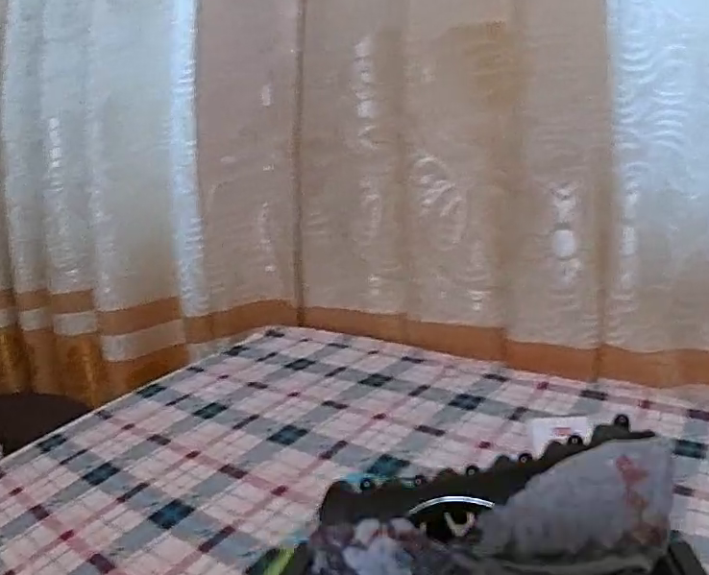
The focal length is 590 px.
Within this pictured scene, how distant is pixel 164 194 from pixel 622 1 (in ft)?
1.739

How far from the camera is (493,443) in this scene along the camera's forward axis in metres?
0.369

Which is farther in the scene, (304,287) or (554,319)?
(304,287)

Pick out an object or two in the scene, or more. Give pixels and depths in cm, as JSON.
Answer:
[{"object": "plaid tablecloth", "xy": [144, 515], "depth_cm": 31.5}, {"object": "cap", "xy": [509, 561], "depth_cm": 8.6}]

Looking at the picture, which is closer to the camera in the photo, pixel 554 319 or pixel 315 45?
pixel 554 319

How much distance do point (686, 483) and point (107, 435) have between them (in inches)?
16.27

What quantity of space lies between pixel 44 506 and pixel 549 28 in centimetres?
47.9

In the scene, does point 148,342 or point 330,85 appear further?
point 148,342

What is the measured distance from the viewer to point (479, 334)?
0.512 meters

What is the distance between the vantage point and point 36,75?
0.795m

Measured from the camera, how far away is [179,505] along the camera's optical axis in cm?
32.3

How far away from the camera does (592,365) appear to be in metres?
0.448

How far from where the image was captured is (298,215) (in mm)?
597

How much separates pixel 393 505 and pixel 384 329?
472mm

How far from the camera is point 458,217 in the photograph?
50.0 centimetres

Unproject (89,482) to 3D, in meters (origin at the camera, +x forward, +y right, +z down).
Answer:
(0.354, -0.185, 0.119)

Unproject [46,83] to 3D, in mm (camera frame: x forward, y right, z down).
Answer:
(776, -481, -325)

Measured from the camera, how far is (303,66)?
0.547m
